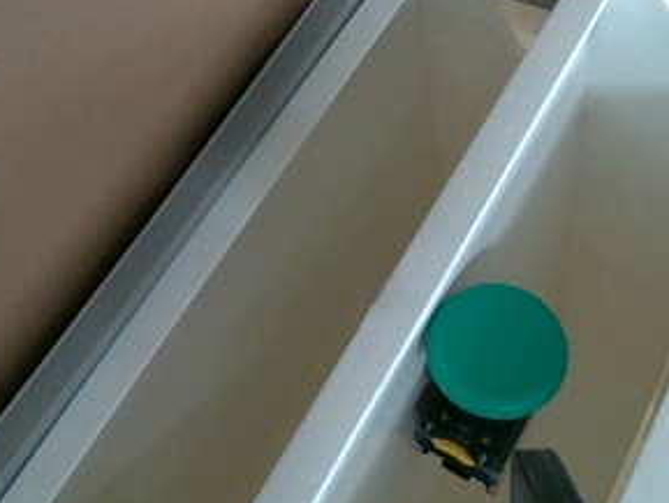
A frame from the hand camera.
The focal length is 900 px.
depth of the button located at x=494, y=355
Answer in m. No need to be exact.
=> About 0.22 metres
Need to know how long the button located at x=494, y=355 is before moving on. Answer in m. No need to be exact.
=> About 0.05 metres
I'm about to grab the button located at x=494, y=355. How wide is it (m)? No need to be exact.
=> About 0.03 metres
